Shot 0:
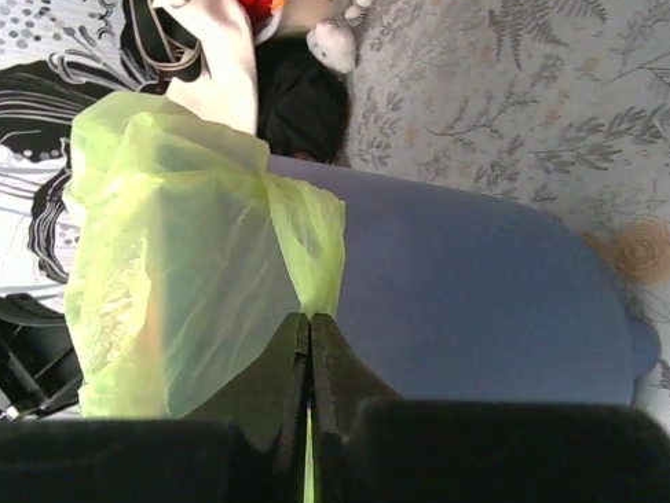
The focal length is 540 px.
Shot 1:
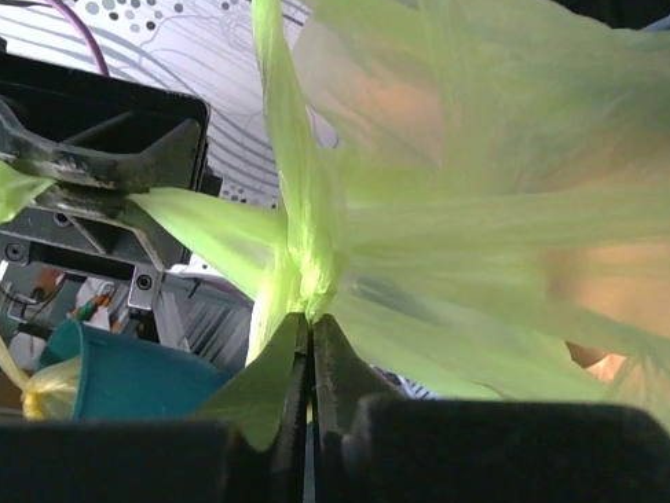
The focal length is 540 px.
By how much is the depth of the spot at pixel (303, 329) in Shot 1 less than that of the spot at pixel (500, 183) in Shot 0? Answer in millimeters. 302 mm
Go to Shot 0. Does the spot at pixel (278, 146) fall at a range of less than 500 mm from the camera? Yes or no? no
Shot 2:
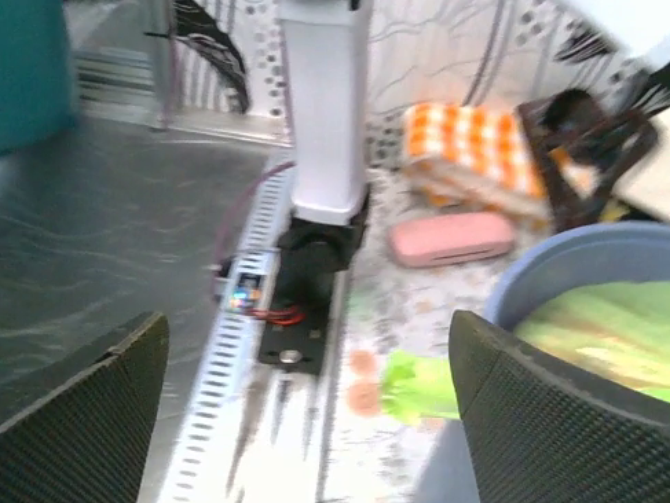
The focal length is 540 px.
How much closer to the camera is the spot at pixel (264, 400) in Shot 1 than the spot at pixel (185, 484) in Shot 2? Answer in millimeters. 369 mm
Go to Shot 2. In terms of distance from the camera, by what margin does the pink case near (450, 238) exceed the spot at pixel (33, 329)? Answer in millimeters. 125 mm
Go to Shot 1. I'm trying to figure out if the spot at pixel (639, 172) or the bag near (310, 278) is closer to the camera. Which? the bag near (310, 278)
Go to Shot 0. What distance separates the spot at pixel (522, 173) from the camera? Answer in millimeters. 408 mm
